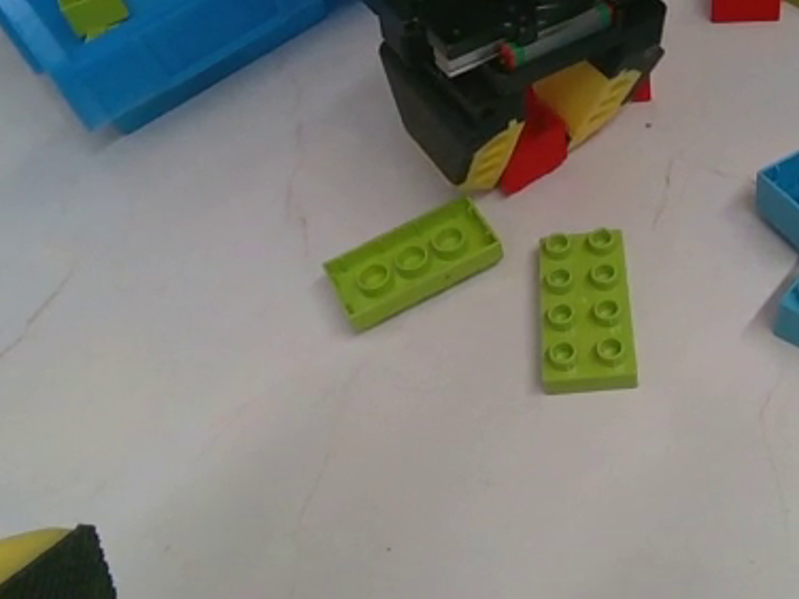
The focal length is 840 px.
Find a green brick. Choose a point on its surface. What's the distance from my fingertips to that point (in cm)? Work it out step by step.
Where the fingertips would meet: at (516, 568), depth ≈ 9.4 cm
Green brick: at (583, 279), depth ≈ 30.2 cm
Ahead = object depth − fingertip depth = 30.2 − 9.4 = 20.8 cm
Right of the fingertips ≈ 2.7 cm
Down from the fingertips ≈ -2.7 cm
Total distance = √(ahead² + right² + down²) = √(20.8² + 2.7² + (-2.7)²) = 21.1 cm
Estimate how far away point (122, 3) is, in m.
0.476
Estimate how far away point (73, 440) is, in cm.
30.6
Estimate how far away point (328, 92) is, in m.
0.415
